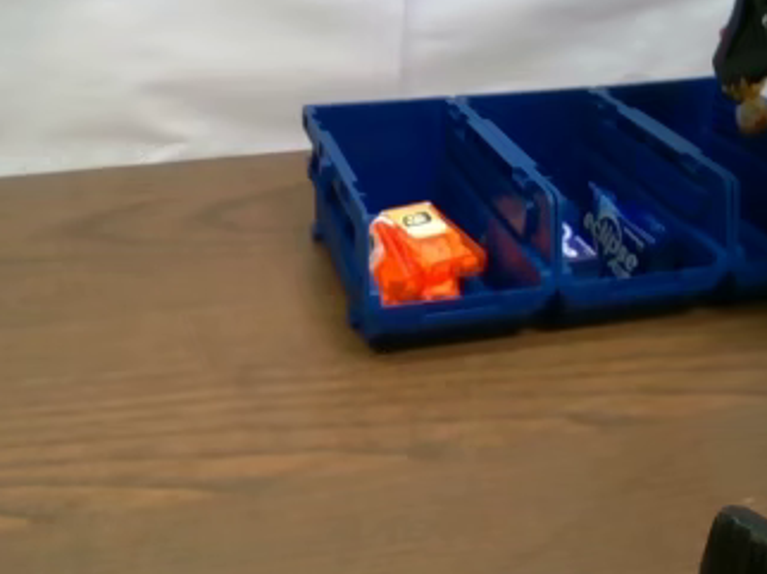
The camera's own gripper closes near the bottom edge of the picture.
Give the distance from the end effector fingertips to the orange candy located at (429, 256). Reply in plain English.
=> Distance from the fingertips to the orange candy located at (429, 256): 32.0 centimeters.
